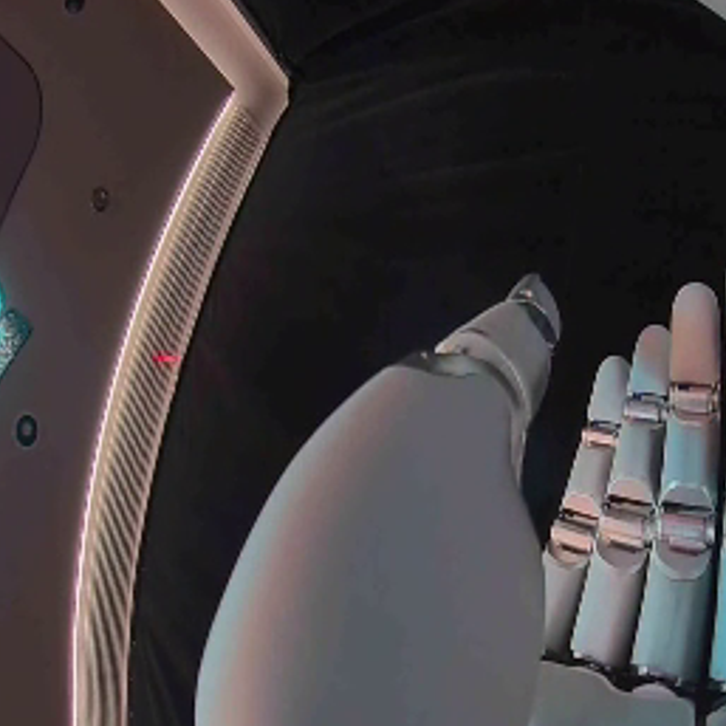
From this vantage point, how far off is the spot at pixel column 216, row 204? about 1499 mm
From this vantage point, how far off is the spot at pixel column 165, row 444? about 1301 mm
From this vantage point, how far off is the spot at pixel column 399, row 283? about 773 mm
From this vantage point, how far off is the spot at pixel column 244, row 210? about 1428 mm
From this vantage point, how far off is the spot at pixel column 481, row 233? about 682 mm
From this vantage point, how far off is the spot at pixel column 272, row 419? about 920 mm
